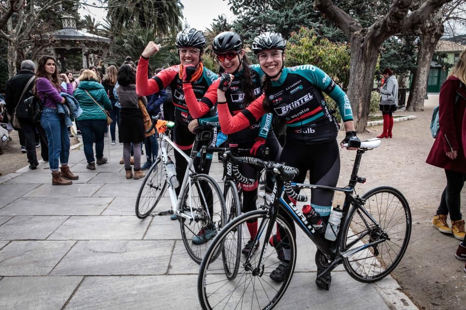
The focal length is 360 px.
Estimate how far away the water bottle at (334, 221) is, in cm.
282.8
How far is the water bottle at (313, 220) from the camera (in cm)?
272.7
